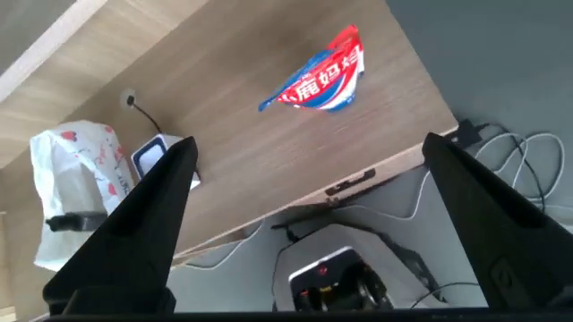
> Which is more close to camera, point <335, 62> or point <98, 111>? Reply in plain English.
Pretty sure it's point <335, 62>.
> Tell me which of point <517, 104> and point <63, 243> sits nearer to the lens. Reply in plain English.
I'd say point <63, 243>.
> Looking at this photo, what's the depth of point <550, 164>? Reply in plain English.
93.6 cm, roughly.
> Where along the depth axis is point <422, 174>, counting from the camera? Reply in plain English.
Looks like 109.7 cm.
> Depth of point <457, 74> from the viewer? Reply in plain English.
103.9 cm from the camera.
